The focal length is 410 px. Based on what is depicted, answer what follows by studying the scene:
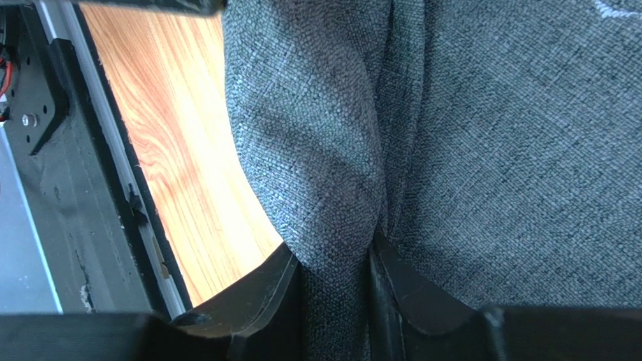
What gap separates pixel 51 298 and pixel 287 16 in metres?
0.341

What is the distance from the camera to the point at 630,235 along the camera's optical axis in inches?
4.11

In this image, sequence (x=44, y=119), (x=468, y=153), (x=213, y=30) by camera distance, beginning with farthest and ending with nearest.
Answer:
(x=44, y=119) → (x=213, y=30) → (x=468, y=153)

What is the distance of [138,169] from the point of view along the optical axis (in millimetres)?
261

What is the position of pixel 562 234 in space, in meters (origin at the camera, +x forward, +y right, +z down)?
(0.114, 0.070, 0.016)

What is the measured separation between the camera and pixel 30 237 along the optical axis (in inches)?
13.97

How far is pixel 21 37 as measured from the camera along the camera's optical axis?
31.0 centimetres

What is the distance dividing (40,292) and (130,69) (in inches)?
9.11

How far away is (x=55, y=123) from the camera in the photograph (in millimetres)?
299

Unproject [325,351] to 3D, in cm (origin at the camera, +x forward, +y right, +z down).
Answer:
(11.8, 0.1, 5.0)

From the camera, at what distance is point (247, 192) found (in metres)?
0.195

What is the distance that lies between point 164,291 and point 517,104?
0.230m

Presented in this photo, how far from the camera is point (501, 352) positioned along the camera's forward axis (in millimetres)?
33

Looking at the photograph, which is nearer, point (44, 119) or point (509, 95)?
point (509, 95)

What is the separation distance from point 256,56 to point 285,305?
6.7 centimetres

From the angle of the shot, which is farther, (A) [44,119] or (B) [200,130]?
(A) [44,119]

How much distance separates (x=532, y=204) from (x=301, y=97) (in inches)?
2.93

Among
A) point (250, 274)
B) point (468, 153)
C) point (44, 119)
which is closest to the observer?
point (250, 274)

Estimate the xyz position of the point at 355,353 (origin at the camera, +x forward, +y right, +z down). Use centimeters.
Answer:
(12.2, 1.1, 5.2)

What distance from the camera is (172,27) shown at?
218 millimetres

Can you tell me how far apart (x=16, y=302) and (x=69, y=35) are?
26.5cm

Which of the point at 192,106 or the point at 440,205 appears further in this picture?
the point at 192,106

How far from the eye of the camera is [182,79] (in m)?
0.217
